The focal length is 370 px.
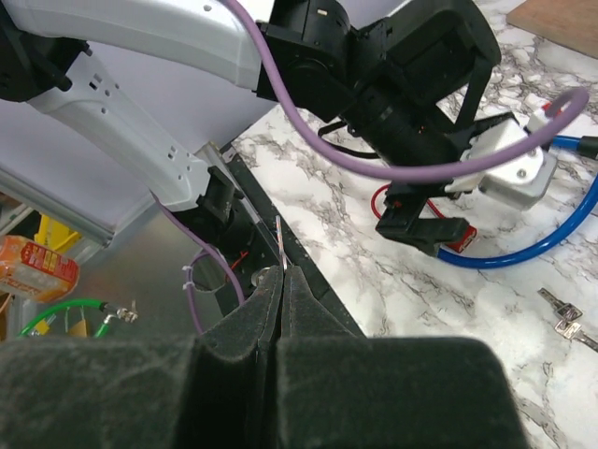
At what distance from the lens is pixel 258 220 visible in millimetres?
607

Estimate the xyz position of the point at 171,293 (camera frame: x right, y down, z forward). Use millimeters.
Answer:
(-216, 111, 608)

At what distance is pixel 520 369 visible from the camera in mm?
349

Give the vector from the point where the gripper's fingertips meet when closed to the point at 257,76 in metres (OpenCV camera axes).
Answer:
(-0.026, -0.130, 0.119)

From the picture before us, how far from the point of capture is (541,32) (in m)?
0.531

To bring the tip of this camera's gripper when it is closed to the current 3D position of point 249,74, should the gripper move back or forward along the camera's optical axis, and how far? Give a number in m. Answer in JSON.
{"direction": "forward", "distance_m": 0.119}

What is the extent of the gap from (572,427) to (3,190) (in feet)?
2.724

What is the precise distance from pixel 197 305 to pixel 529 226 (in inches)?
18.29

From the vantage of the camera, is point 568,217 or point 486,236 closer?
point 568,217

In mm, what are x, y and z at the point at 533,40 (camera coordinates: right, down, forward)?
(343, -275, 537)

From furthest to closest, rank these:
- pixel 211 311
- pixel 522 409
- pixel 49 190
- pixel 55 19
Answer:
pixel 49 190 > pixel 211 311 > pixel 522 409 > pixel 55 19

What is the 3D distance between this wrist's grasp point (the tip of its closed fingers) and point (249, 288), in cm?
40.5

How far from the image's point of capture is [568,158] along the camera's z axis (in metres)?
0.428

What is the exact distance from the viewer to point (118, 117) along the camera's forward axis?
1.189 feet

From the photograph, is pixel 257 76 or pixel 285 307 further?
pixel 257 76

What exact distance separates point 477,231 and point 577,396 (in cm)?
18.6

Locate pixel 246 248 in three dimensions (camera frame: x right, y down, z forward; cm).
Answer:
(-8.6, 3.4, 57.3)

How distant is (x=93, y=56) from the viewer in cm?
34.2

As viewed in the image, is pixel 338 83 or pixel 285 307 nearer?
pixel 285 307

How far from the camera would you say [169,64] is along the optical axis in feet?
2.134

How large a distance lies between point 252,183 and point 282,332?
23.30 inches

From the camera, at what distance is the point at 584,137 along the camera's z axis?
41.3 centimetres

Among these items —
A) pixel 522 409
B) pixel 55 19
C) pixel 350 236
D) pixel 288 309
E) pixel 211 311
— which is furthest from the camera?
pixel 211 311

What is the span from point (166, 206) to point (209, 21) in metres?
0.271

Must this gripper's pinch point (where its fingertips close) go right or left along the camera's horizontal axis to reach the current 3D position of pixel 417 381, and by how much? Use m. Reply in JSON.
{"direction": "right", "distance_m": 0.016}

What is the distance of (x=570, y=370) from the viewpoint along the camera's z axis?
0.332 m

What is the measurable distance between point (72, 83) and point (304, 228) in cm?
33.8
